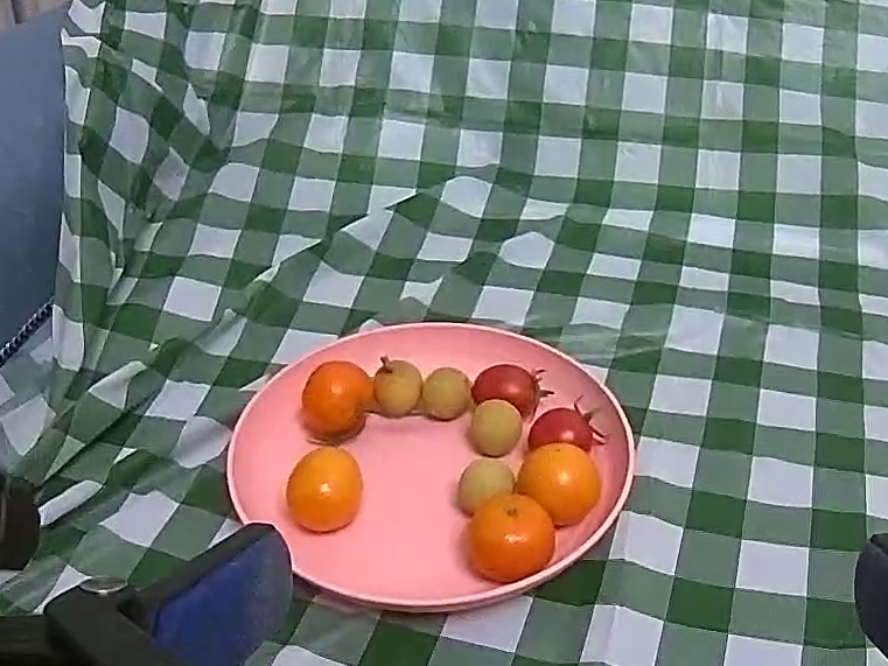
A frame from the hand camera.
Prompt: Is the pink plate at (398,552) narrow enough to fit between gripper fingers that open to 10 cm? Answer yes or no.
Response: No.

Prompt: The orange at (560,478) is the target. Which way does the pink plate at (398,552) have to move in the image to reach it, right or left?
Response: right

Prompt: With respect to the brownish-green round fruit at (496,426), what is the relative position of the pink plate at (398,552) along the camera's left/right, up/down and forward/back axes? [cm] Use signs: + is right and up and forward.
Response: [-4.1, -5.3, -5.1]

